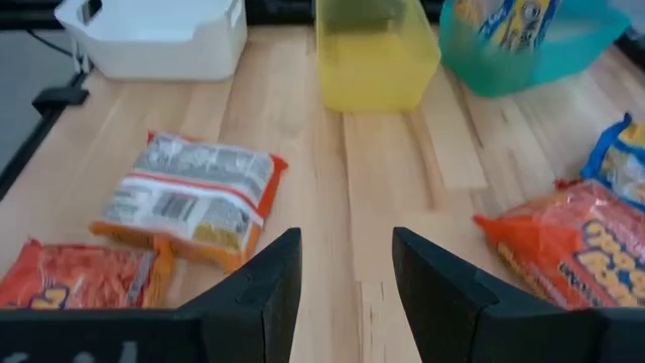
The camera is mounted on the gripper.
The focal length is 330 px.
- In order to align with the orange-red packet @ <198, 188>, should the arm translate left or right? Answer in JSON.
- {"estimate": "left"}
- In order to align with the blue packet @ <615, 166>, should the arm translate left or right? Answer in JSON.
- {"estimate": "right"}
- gripper pushed 40cm where it points... still short of the blue packet @ <615, 166>? Answer in JSON.
- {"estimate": false}
- How far forward must the end effector still travel before its fingertips draw even with the orange-red packet @ <198, 188>? Use cm. Answer in JSON.
- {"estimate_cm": 15.6}
